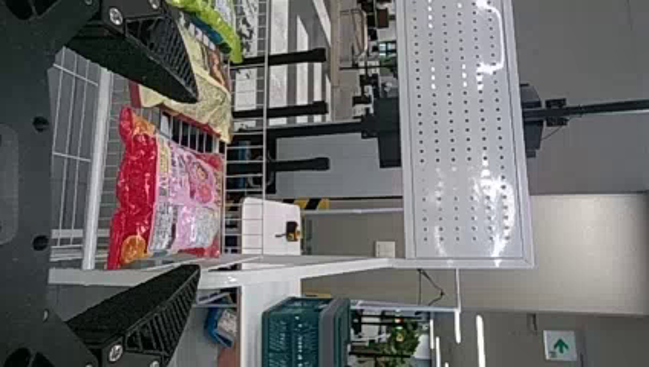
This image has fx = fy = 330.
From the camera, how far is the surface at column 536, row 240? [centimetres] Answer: ~193.2 cm
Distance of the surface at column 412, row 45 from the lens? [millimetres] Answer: ~585 mm
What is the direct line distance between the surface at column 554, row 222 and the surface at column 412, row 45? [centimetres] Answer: ~184.5 cm
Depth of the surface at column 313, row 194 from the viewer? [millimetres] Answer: ~2231 mm
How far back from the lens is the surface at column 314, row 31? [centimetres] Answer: ~526.5 cm
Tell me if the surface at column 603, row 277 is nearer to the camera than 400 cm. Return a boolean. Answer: true
